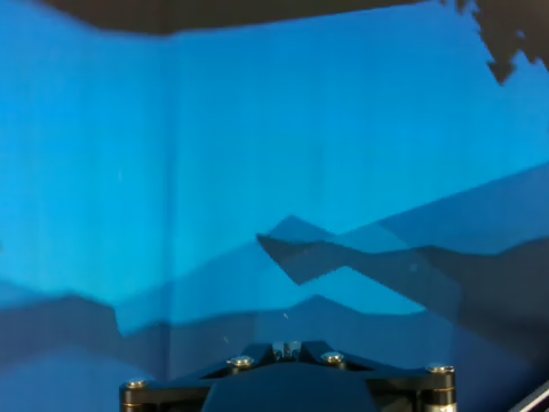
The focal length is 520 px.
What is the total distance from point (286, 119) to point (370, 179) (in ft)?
0.259

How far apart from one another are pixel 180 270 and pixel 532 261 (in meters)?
0.290

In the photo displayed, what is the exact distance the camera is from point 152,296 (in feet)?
1.231

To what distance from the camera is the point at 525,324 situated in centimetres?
43.5

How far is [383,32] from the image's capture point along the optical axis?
1.255 feet

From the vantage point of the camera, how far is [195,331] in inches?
15.11

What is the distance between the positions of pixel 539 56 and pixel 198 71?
0.268 m

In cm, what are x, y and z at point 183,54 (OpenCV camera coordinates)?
(-6.2, -10.4, 35.9)

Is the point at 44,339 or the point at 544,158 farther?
the point at 544,158

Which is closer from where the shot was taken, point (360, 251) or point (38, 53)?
point (38, 53)

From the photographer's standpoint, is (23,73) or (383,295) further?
(383,295)

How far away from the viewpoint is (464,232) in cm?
41.4

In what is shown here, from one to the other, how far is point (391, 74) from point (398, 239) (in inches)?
4.99

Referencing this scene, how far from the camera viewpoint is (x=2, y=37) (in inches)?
13.35

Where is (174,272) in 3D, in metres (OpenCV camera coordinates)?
(-0.072, 0.048, 0.376)

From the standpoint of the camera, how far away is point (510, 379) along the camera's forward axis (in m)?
0.440

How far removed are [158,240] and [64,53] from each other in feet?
0.454

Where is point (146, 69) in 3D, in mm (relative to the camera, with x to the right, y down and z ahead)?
(-86, -93, 356)

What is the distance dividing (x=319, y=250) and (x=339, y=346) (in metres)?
0.080

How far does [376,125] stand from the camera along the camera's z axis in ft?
1.280

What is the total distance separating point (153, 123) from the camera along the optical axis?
1.184 ft

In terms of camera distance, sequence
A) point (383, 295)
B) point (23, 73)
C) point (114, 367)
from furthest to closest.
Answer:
point (383, 295)
point (114, 367)
point (23, 73)

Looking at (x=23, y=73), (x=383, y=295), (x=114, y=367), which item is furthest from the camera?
(x=383, y=295)
